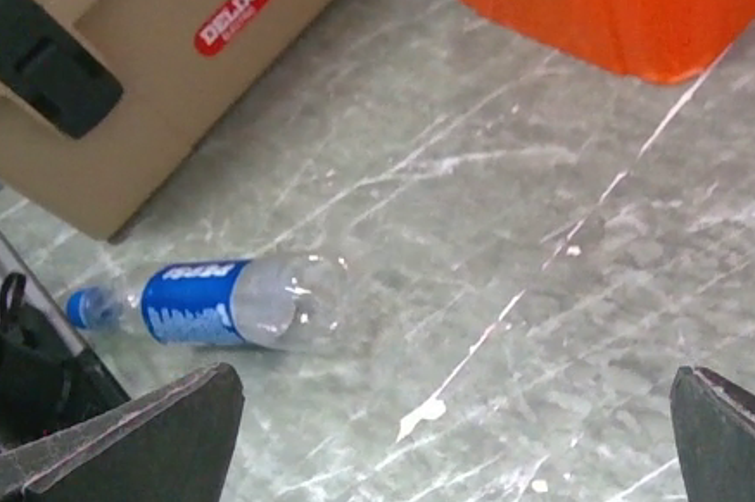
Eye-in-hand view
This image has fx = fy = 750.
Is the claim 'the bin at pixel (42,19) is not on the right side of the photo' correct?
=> yes
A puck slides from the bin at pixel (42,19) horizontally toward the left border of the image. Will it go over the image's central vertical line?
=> no
